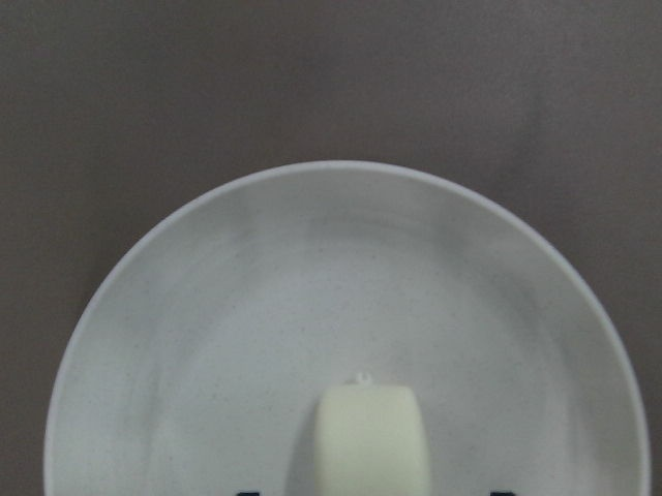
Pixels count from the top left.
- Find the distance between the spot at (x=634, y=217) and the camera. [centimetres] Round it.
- 20 cm
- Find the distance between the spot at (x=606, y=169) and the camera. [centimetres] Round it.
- 20 cm
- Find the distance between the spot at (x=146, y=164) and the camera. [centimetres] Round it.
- 22 cm
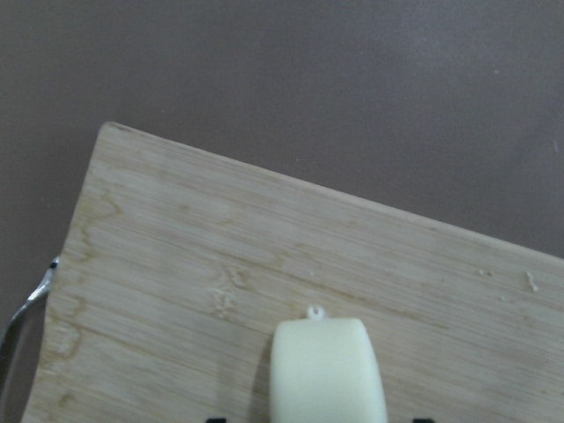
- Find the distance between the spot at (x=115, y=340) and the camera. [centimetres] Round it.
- 17 cm
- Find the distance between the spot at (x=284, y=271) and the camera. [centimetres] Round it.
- 16 cm
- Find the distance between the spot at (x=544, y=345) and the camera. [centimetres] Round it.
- 16 cm
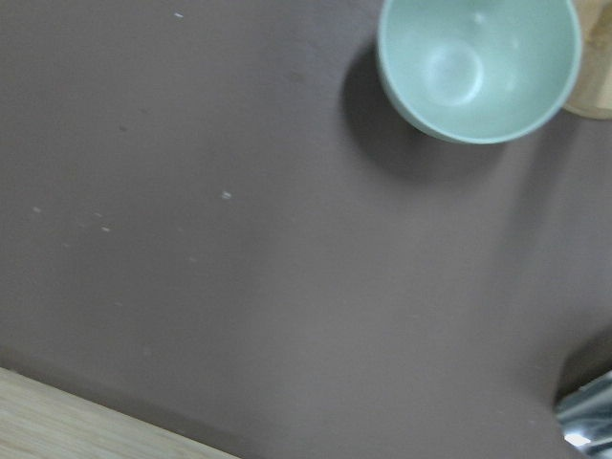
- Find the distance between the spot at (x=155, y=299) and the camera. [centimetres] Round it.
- 32 cm
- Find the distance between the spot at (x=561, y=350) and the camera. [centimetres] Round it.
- 34 cm
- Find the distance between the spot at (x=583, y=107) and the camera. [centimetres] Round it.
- 34 cm
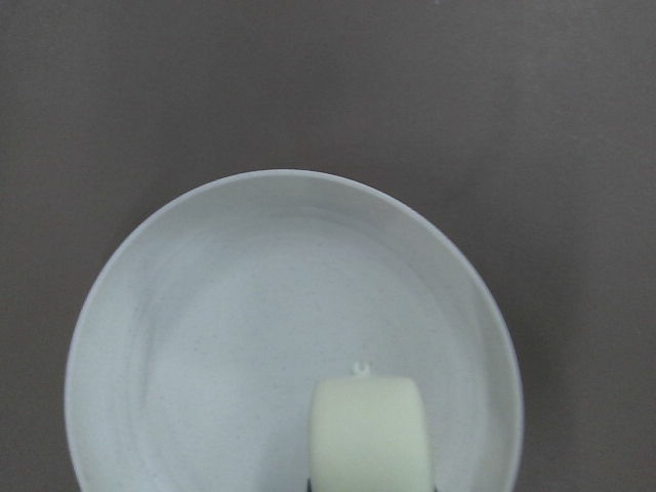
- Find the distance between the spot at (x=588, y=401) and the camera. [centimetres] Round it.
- 21 cm
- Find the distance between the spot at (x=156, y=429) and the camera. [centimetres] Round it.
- 23 cm
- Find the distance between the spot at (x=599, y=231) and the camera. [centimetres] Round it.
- 22 cm
